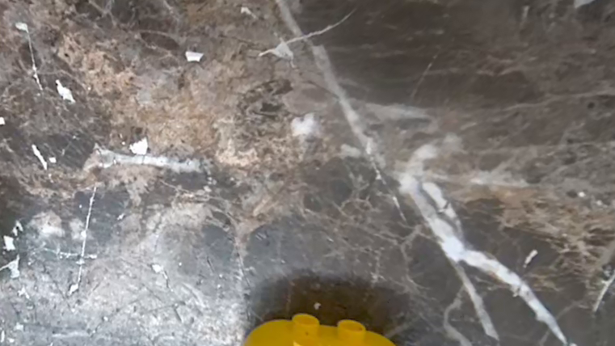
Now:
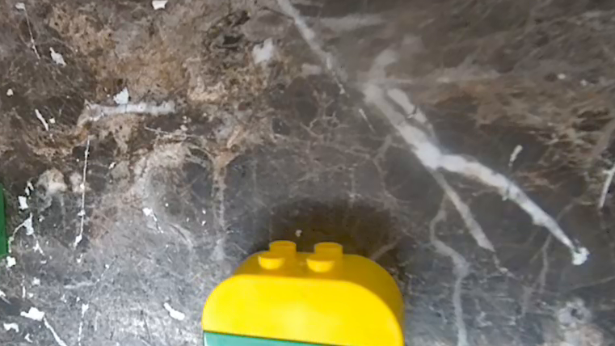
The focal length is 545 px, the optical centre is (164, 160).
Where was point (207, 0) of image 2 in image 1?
[248, 62]
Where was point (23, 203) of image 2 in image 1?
[8, 243]
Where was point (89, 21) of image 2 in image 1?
[107, 59]
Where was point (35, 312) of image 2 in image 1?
out of view
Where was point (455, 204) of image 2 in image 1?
[470, 295]
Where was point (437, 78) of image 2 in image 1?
[471, 179]
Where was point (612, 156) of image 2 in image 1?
[610, 269]
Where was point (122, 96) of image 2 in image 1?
[140, 146]
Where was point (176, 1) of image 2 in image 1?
[213, 56]
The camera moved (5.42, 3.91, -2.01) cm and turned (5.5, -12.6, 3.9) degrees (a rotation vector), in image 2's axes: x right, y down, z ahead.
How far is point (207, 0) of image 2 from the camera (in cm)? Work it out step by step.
In image 1: (248, 62)
Lens distortion: small, but non-square pixels can throw off triangulation
Depth ≈ 20.7 cm
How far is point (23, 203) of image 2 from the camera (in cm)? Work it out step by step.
In image 1: (8, 243)
Lens distortion: small
Corrected for the turn = (8, 243) rotated by (-5.5, 12.6, -3.9) degrees = (138, 300)
Shift in x = 138 − 23 = 115 px
Pixels from centre = 138 − 164 = -26 px
Depth = (focal length × move right − pixels from centre × move ahead) ÷ shift = (545 × 5.42 − (-26) × (-2.01)) ÷ 115 = (2953.9 − 52.26) ÷ 115 = 2901.64 ÷ 115 = 25.2 cm
